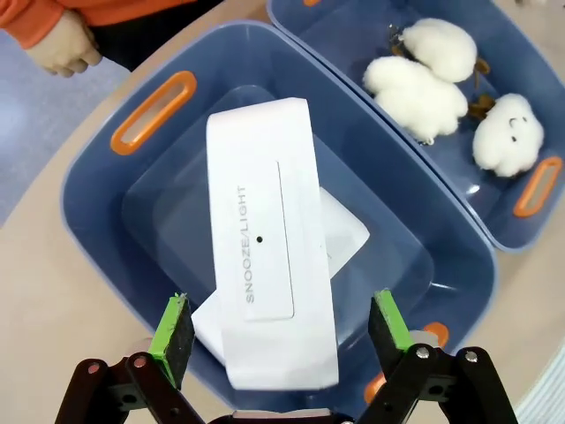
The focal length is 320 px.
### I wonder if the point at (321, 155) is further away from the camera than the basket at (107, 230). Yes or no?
yes

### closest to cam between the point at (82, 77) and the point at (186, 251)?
the point at (186, 251)

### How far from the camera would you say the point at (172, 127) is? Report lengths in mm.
255 millimetres

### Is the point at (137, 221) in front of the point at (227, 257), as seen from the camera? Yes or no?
no

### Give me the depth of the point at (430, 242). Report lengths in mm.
260 millimetres

